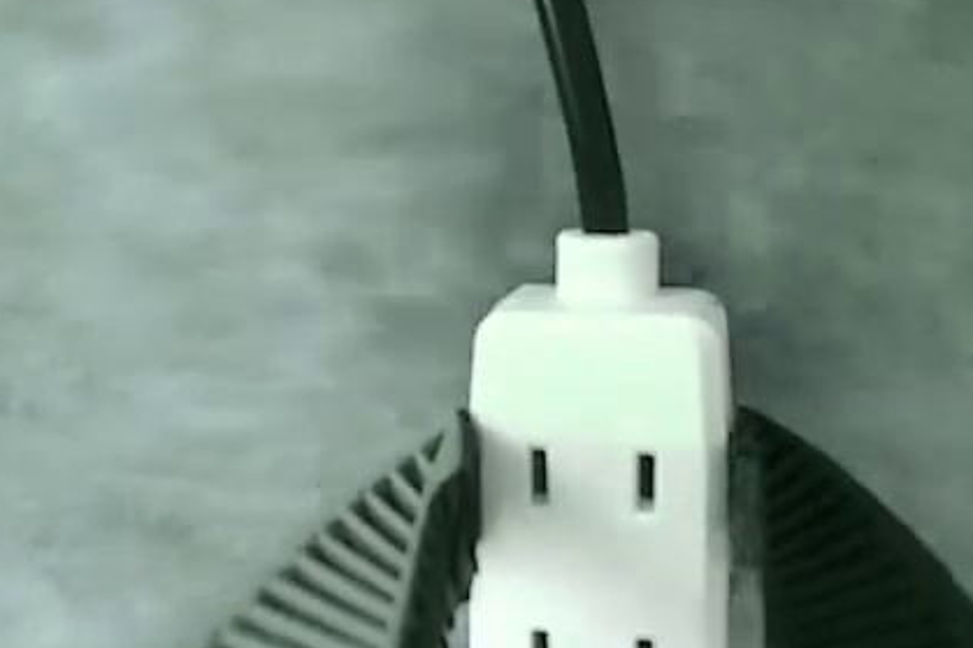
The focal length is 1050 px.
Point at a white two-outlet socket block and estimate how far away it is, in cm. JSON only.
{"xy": [600, 382], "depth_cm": 11.4}
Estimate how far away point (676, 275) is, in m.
0.127
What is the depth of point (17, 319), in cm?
12.3
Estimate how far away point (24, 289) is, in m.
0.123
